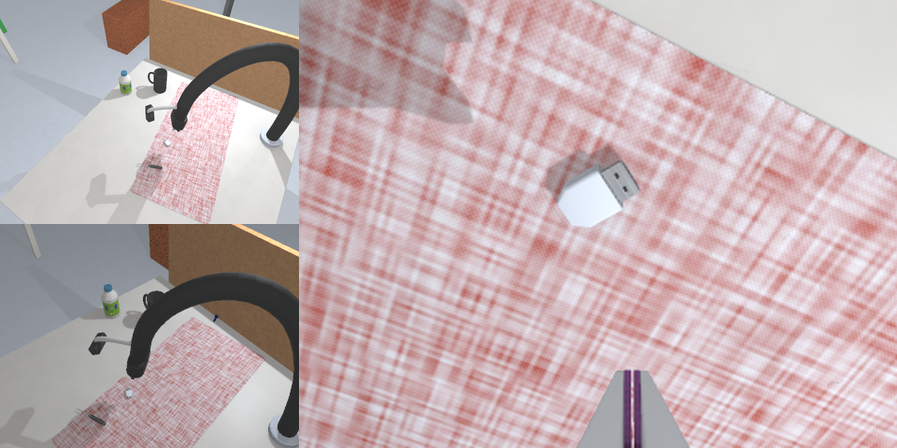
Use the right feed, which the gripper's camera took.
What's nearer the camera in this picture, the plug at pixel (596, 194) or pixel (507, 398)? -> The plug at pixel (596, 194).
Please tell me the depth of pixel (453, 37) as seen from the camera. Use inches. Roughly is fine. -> 7 in.
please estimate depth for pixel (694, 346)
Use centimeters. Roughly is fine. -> 22 cm.
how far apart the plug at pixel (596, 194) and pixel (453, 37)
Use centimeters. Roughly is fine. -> 7 cm.
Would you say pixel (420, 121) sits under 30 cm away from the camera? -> Yes.
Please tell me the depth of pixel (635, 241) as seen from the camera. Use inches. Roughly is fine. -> 8 in.
